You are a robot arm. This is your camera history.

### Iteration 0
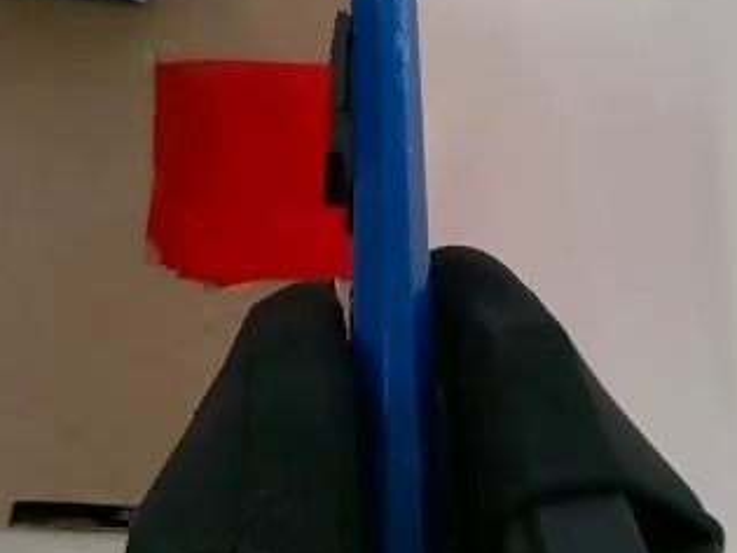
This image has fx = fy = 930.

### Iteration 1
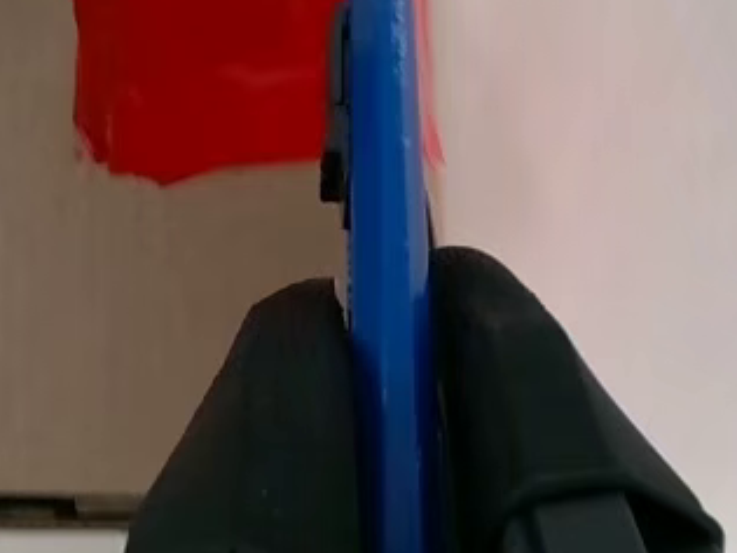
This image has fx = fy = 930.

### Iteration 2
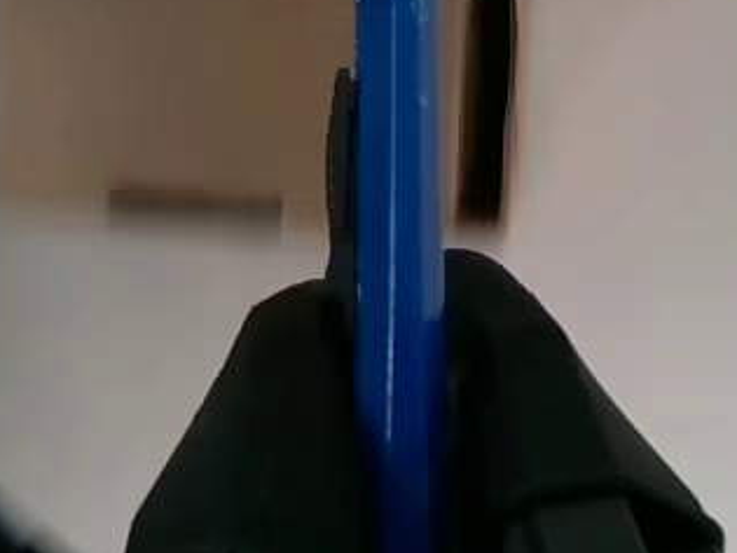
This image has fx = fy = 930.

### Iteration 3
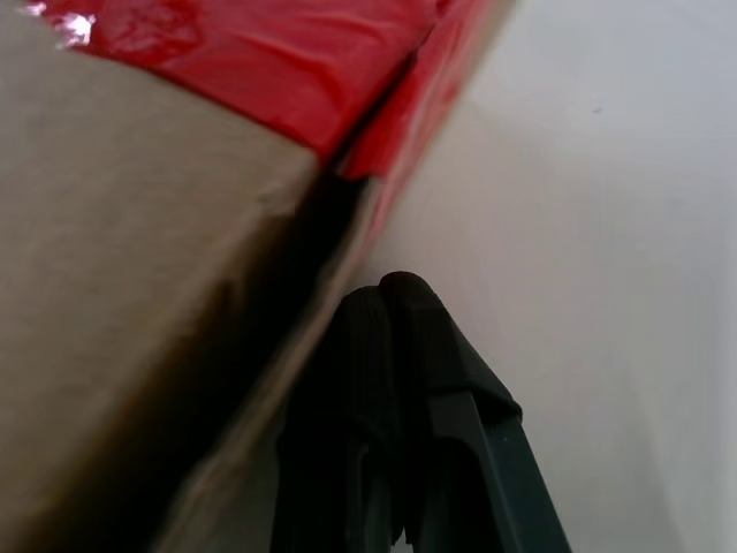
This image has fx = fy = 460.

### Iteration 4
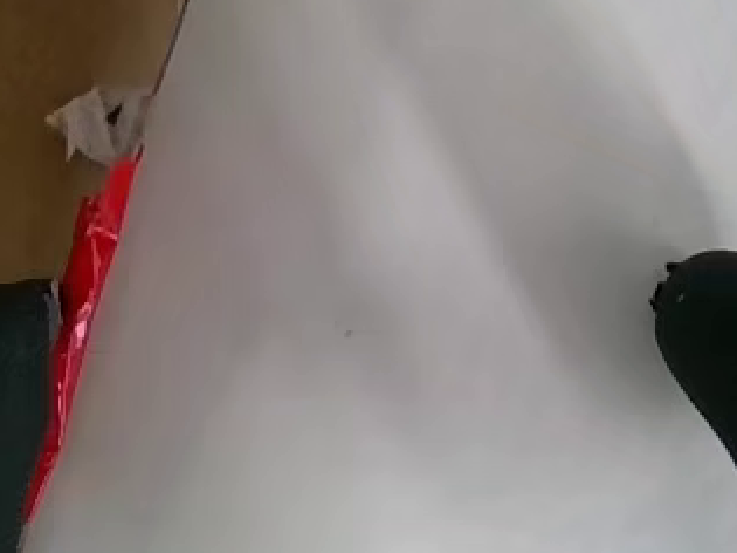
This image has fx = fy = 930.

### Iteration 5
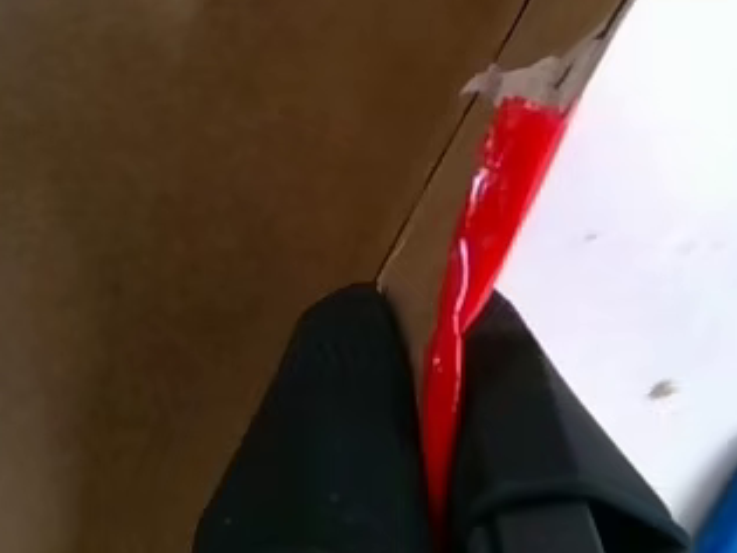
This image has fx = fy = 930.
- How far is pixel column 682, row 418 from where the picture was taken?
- 0.200 m.
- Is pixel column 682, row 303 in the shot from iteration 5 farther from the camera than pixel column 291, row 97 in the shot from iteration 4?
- Yes.
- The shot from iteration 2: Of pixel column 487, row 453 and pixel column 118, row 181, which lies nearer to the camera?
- Pixel column 487, row 453.
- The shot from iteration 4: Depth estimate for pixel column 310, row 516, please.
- 0.111 m.
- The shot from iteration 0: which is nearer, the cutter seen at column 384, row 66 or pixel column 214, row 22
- The cutter seen at column 384, row 66.
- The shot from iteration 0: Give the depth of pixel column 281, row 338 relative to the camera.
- 0.077 m.
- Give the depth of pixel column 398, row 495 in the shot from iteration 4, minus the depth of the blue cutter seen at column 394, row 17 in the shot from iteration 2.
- 0.035 m.
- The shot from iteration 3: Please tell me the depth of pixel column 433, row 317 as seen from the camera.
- 0.072 m.
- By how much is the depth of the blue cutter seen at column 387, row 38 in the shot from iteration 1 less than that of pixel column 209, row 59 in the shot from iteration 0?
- 0.090 m.
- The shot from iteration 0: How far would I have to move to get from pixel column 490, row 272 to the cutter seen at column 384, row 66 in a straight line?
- 0.023 m.
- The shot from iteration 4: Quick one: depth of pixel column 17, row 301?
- 0.084 m.
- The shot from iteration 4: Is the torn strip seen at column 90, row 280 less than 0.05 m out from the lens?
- No.
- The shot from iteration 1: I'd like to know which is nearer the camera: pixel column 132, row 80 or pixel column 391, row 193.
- Pixel column 391, row 193.
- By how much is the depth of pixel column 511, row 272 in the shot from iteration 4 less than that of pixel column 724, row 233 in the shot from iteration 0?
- 0.149 m.
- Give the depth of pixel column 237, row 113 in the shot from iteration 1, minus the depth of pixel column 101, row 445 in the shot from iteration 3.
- 0.044 m.
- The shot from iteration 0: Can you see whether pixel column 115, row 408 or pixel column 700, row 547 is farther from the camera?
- Pixel column 115, row 408.
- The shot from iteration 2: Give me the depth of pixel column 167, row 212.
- 0.147 m.
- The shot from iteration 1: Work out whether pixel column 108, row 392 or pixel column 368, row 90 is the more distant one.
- Pixel column 108, row 392.
